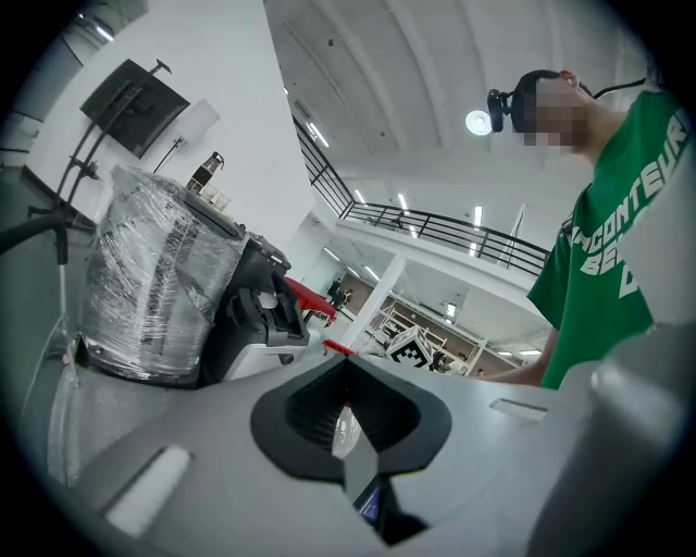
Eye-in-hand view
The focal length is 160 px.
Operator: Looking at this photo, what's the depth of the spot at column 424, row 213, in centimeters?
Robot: Roughly 362.7 cm from the viewpoint.
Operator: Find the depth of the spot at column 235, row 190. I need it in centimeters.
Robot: The spot at column 235, row 190 sits about 162.4 cm away.
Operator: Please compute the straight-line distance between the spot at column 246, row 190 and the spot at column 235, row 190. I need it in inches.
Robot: The distance is about 5.3 in.
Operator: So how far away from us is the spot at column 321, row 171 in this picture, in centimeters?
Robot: I'd estimate 388.4 cm.
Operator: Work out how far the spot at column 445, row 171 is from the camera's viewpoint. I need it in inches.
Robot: Estimated at 160.3 in.
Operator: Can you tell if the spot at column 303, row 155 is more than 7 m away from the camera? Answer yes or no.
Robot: no
